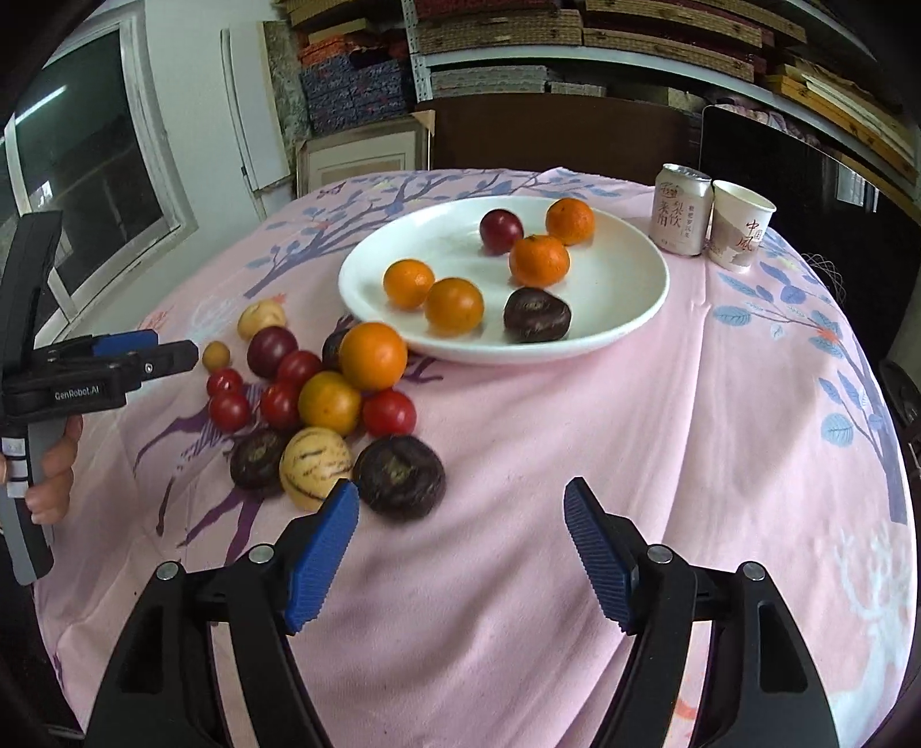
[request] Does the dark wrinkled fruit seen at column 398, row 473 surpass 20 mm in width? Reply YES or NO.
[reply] YES
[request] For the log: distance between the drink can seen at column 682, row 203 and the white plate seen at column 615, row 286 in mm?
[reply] 135 mm
